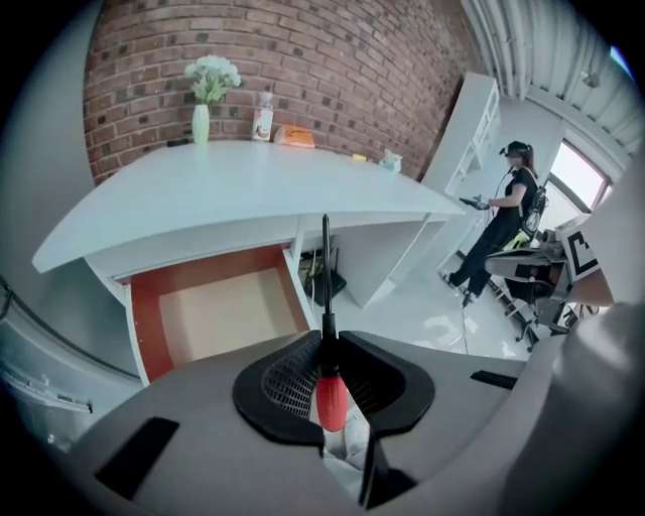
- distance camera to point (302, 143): 52.3cm
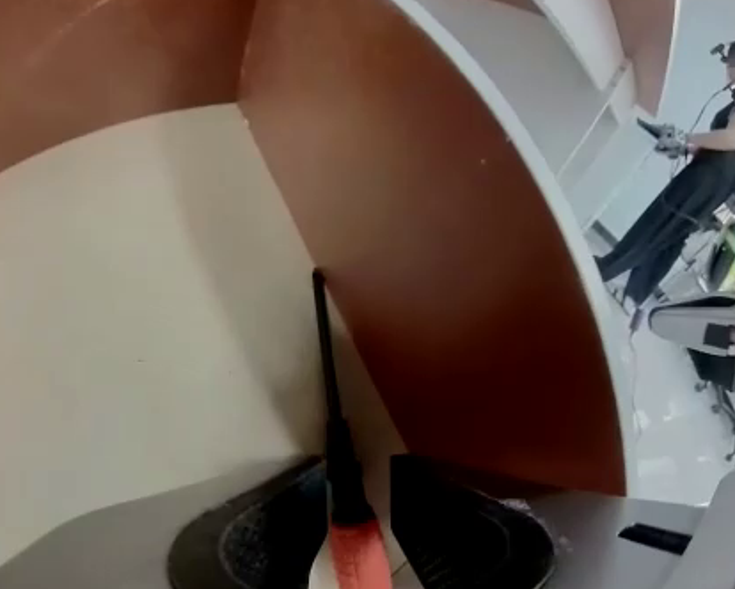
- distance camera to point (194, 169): 10.5cm
